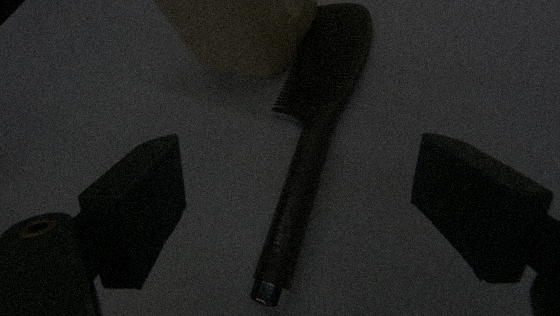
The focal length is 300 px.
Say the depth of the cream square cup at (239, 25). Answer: 17 cm
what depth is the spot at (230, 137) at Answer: 21 cm
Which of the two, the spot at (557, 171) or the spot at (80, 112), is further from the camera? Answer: the spot at (80, 112)
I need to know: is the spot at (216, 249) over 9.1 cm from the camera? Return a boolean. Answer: true
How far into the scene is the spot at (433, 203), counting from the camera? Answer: 9 cm
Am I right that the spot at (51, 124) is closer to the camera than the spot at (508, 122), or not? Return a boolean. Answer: false
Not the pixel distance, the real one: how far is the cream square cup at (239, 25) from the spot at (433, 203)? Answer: 14 cm
